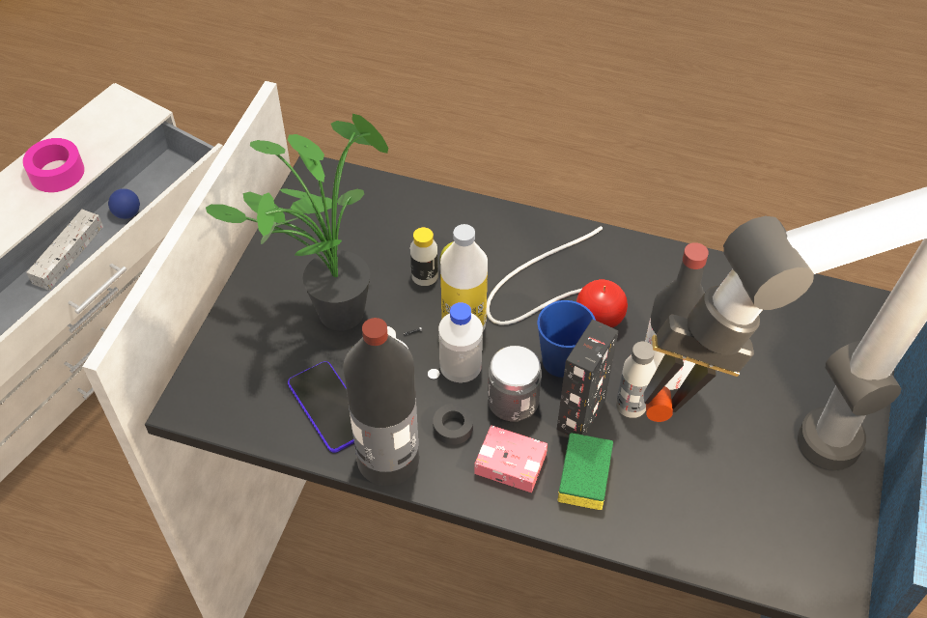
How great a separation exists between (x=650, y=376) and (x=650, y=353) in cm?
3.9

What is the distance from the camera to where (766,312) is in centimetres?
172.7

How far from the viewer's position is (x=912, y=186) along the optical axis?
315.6 centimetres

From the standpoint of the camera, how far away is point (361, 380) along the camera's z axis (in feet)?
4.444

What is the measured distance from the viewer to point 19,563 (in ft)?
8.070

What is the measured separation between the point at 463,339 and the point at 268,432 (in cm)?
31.1

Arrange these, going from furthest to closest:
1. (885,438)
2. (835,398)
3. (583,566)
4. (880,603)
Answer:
(583,566), (885,438), (835,398), (880,603)

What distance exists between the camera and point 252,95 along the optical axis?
3.382m

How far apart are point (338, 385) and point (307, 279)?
0.164 meters

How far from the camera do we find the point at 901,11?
11.918 feet

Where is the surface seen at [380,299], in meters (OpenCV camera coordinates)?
(-0.129, -0.014, 1.740)

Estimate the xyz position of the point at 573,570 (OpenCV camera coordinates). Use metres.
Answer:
(0.242, 0.576, 2.453)

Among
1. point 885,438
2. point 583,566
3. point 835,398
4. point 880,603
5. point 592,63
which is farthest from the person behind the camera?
point 592,63

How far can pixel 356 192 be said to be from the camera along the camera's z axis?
1.575m

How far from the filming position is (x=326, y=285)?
1.643 metres

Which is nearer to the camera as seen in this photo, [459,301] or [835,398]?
[835,398]

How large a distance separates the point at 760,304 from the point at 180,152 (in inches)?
69.20

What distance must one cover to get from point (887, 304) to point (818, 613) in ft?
1.356

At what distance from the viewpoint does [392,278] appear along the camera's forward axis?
176.6 centimetres

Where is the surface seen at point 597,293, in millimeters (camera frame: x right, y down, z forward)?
(200, -24, 1660)

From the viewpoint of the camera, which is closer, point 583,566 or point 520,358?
point 520,358

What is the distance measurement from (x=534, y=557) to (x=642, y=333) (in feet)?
3.060
